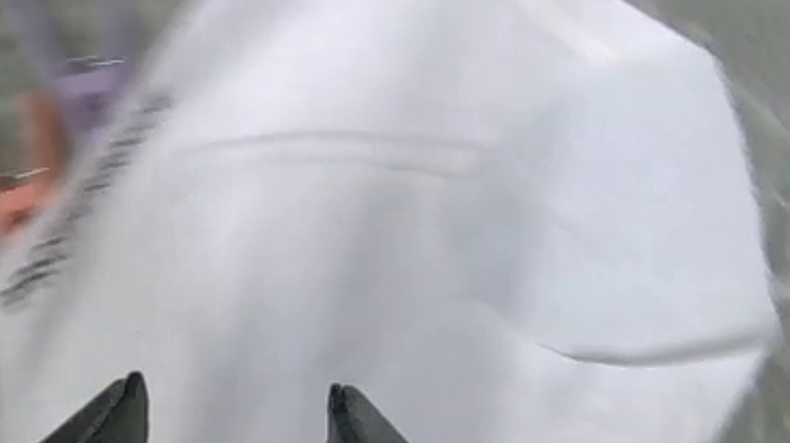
What's the distance to the orange clip near 7,209 from the camera position?
A) 25.0 centimetres
B) 15.5 centimetres
C) 40.5 centimetres
D) 65.5 centimetres
Answer: A
What's the distance to the purple clip near 85,82 from the camera position?
A) 13.4 centimetres
B) 26.1 centimetres
C) 3.5 centimetres
D) 6.9 centimetres
Answer: B
gripper to the orange clip near 7,209: go left or go right?
A) right
B) left
Answer: B
How far must the arm move sideways so the gripper is aligned with the purple clip near 85,82?
A) right: 5.4 centimetres
B) left: 5.4 centimetres
Answer: B
